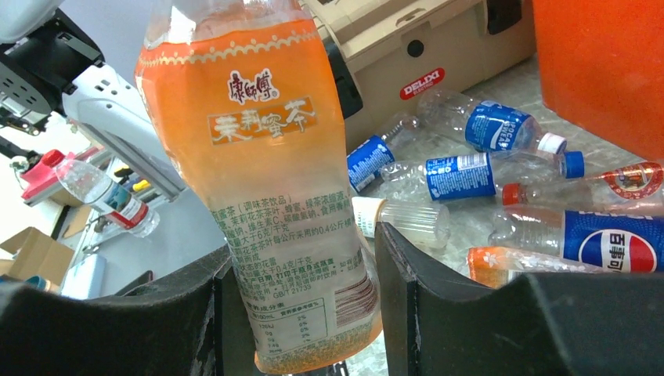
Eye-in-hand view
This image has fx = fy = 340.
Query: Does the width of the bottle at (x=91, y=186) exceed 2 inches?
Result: Yep
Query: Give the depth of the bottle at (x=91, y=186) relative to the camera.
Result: 24.4 inches or so.
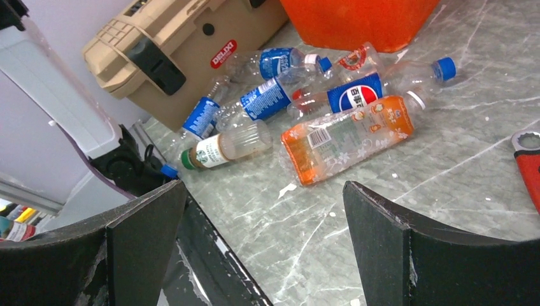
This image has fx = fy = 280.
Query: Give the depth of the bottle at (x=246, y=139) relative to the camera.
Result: 18.0 inches or so.
